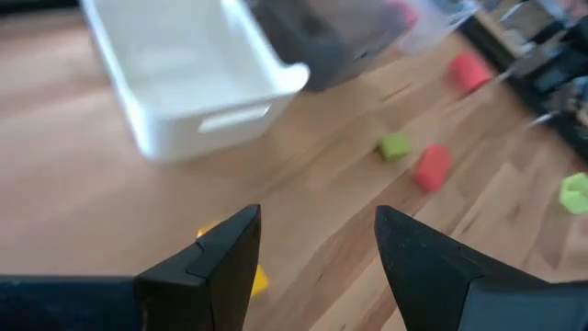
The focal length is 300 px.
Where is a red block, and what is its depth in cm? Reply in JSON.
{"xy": [435, 159], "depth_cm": 37.2}
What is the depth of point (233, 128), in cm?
24.5
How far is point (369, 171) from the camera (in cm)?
34.0
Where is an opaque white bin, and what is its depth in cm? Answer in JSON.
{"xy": [207, 86], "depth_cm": 30.4}
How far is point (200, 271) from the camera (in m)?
0.060
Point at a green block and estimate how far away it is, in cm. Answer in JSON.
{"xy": [574, 184], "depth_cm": 46.9}
